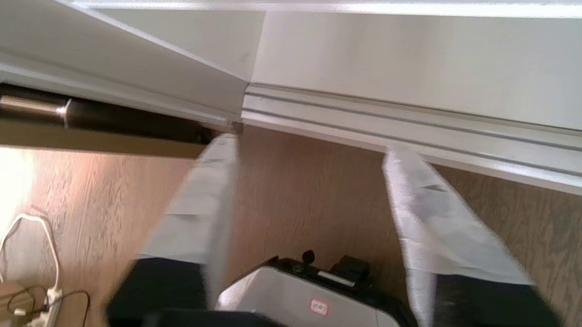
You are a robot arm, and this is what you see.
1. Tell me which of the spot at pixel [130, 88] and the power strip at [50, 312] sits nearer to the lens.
The spot at pixel [130, 88]
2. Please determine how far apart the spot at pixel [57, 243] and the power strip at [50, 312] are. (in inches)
13.3 inches
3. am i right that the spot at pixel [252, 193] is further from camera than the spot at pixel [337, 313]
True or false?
True
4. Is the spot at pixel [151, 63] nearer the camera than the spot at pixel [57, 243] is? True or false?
True
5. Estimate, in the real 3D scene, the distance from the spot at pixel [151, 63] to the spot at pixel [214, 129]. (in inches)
15.0 inches
